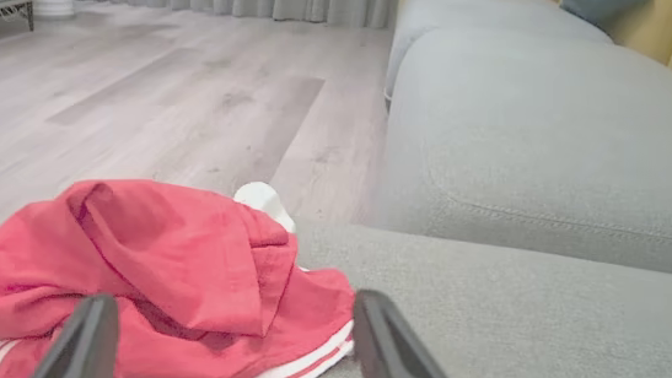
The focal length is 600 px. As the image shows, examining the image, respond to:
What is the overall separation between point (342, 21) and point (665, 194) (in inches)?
130.98

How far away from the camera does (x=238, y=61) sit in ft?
8.736

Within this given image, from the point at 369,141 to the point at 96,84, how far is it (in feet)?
3.305

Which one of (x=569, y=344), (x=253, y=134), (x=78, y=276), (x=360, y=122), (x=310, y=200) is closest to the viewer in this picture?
(x=78, y=276)

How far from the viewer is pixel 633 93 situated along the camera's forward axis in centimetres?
104.0

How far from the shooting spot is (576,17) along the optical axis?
2.023m

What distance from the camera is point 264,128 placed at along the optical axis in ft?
6.154

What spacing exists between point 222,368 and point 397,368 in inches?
7.99

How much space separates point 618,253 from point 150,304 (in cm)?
50.7

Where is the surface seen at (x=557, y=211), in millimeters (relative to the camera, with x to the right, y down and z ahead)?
(221, 25, 654)

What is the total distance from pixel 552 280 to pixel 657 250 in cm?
25.7

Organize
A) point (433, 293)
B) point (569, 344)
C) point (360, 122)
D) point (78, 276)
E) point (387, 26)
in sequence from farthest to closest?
1. point (387, 26)
2. point (360, 122)
3. point (433, 293)
4. point (569, 344)
5. point (78, 276)

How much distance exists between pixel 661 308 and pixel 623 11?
64.66 inches

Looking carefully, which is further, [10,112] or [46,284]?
[10,112]

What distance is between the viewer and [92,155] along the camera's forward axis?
1503mm

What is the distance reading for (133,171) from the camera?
144.5cm

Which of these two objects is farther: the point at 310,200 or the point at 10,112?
the point at 10,112

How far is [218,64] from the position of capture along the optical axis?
2578 mm

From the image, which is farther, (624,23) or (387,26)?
(387,26)

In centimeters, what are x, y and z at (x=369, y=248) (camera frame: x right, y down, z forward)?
(2.4, 4.5, 46.0)

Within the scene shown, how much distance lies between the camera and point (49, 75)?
2.164m

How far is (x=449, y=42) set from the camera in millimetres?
1407

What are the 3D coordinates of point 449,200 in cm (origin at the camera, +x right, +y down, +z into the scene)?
(11.8, 1.4, 67.4)
